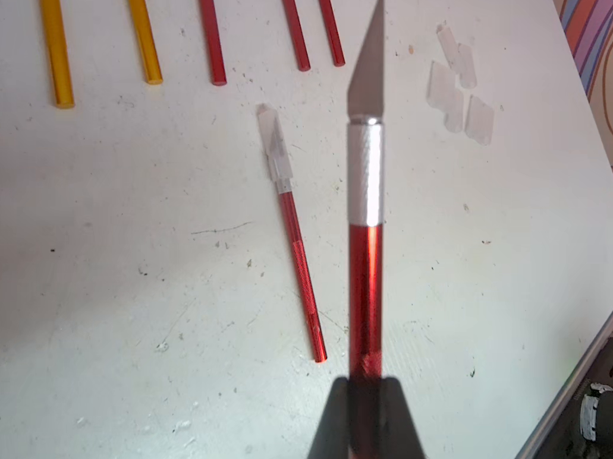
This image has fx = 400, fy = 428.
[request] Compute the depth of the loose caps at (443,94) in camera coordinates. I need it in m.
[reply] 0.330 meters
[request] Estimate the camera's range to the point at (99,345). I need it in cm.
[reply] 19.6 centimeters
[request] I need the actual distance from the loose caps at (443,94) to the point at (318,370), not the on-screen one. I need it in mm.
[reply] 235 millimeters
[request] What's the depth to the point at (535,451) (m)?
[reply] 0.330 meters
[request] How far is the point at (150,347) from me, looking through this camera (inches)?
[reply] 8.1 inches
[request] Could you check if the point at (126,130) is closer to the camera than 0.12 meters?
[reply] No
